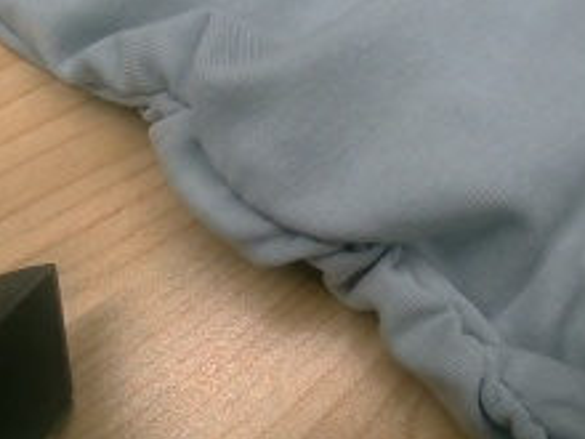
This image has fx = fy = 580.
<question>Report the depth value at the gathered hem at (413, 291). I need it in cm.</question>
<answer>8.6</answer>
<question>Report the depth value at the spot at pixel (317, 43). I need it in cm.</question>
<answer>9.3</answer>
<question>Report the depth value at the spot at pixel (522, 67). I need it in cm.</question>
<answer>9.7</answer>
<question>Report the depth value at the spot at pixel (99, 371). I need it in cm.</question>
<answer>9.9</answer>
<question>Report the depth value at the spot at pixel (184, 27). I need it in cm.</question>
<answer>10.2</answer>
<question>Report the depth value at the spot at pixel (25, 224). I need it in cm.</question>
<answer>11.0</answer>
